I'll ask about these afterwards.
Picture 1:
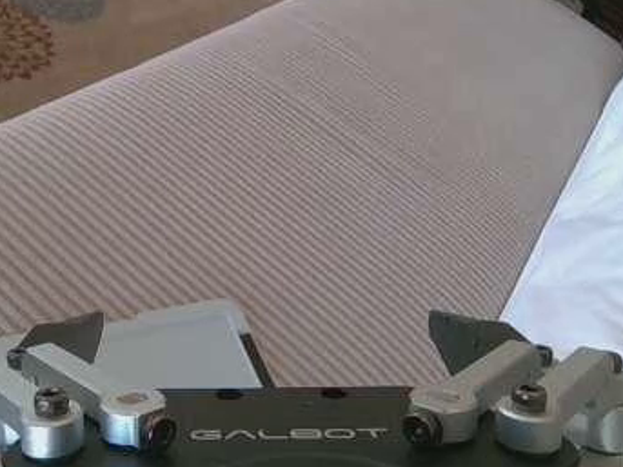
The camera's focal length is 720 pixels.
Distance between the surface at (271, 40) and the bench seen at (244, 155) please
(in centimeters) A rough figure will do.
25 centimetres
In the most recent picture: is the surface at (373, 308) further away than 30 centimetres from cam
yes
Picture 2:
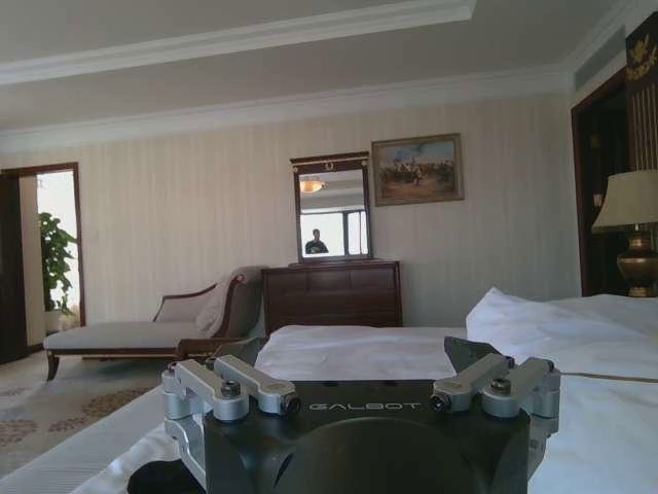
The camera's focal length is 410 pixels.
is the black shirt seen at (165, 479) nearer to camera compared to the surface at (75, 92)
yes
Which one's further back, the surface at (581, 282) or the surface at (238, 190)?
The surface at (238, 190), I'd say.
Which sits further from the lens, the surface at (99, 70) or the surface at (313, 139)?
The surface at (313, 139) is more distant.
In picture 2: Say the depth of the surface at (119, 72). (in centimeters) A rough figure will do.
The camera is 313 centimetres from the surface at (119, 72).
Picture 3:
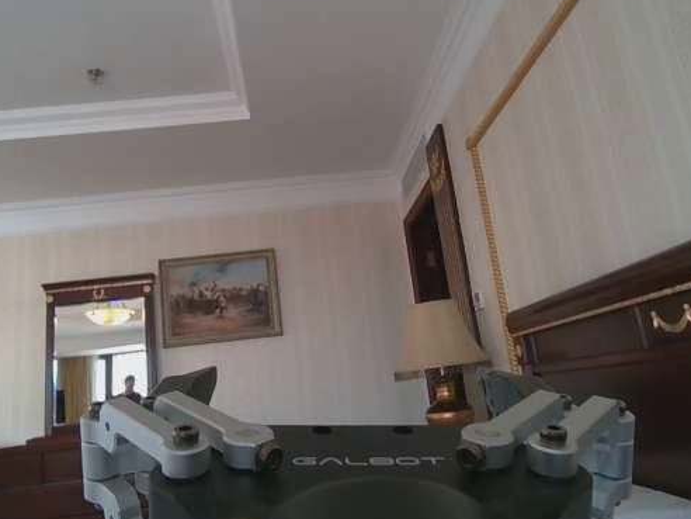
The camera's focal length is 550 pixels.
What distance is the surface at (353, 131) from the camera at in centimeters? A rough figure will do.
Approximately 333 centimetres.
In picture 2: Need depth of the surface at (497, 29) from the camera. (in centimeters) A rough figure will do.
The depth is 285 centimetres.
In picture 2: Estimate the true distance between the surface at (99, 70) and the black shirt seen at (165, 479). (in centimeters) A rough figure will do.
About 344 centimetres apart.
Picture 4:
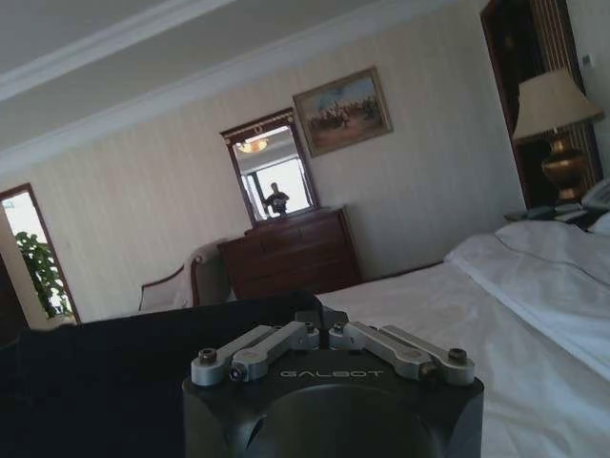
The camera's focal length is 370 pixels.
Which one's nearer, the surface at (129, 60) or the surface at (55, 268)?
It looks like the surface at (129, 60) is nearer.
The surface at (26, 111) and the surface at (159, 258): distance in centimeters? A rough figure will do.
Approximately 176 centimetres.
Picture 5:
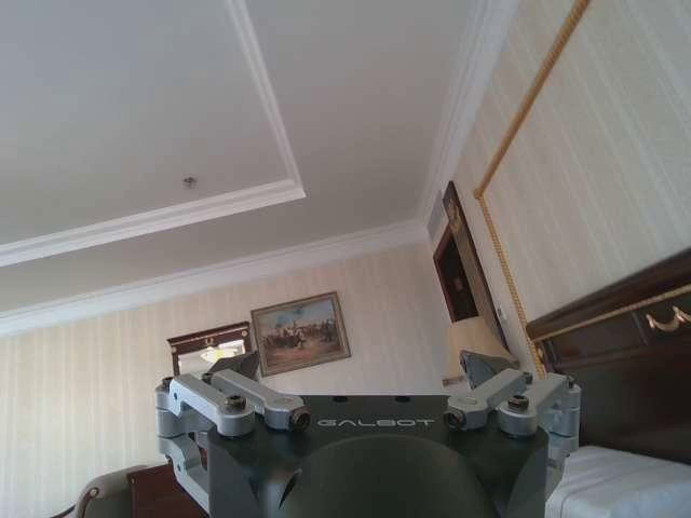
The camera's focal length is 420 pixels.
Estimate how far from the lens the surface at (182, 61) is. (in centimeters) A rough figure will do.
The depth is 189 centimetres.
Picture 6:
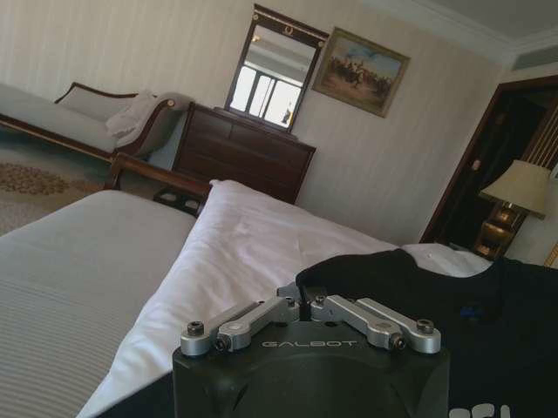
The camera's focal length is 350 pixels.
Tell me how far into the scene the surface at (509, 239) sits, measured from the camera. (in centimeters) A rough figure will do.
241 centimetres from the camera.
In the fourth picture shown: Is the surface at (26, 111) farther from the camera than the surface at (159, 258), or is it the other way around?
The surface at (159, 258).
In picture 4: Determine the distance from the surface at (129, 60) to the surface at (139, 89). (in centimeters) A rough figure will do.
Estimated: 62 centimetres.
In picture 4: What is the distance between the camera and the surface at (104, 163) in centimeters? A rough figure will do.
Looks like 389 centimetres.
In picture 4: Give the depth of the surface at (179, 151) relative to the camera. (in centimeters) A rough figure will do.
375 centimetres or so.
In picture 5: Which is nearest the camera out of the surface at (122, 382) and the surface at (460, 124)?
The surface at (460, 124), I think.
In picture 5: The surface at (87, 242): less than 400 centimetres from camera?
yes
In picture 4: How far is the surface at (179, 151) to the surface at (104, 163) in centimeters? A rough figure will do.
About 86 centimetres apart.
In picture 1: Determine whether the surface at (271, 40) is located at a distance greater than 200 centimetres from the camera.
no
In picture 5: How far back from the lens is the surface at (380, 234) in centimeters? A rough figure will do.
Around 396 centimetres.
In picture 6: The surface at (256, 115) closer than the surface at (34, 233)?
no
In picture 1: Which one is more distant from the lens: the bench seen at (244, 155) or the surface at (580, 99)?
I'd go with the surface at (580, 99).
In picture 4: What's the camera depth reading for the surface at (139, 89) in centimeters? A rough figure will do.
It's roughly 350 centimetres from the lens.
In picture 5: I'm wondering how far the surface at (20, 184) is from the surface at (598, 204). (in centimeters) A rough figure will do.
About 291 centimetres, straight-line.
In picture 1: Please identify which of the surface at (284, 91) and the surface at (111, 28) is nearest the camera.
The surface at (284, 91) sits closer.
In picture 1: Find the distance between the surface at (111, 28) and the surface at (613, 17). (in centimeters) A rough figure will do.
roughly 189 centimetres
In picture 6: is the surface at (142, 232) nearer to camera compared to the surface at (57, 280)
no
